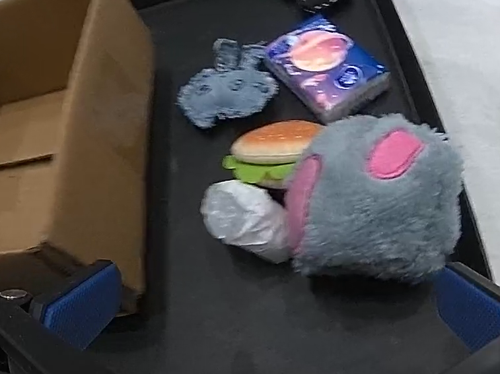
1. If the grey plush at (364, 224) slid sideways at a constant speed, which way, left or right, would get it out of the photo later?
left
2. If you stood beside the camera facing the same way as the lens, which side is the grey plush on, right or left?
right
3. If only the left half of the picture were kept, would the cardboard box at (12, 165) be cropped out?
no
